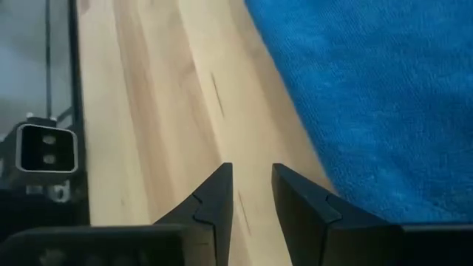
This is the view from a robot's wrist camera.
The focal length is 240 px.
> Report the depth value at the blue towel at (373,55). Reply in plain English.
Somewhere near 12.9 centimeters.
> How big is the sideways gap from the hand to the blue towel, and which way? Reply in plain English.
From here, 6.4 centimeters right.
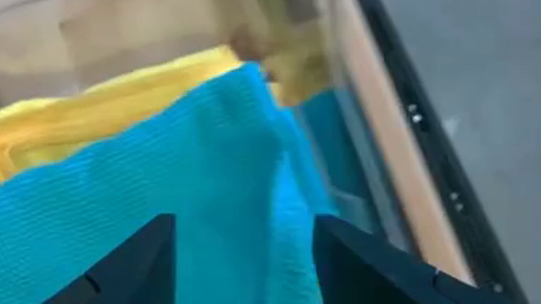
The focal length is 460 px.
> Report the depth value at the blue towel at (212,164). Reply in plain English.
Somewhere near 14.5 centimeters.
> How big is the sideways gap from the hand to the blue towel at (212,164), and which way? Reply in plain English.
From here, 1.1 centimeters left.
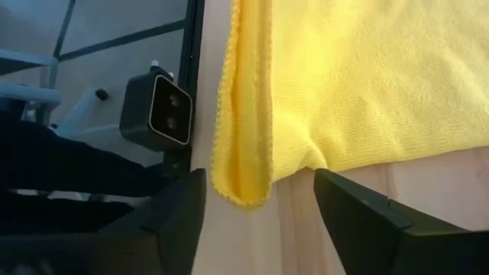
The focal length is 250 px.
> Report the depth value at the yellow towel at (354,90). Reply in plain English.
Somewhere near 17.4 centimeters.
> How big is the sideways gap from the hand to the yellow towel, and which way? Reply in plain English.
From here, 6.7 centimeters right.
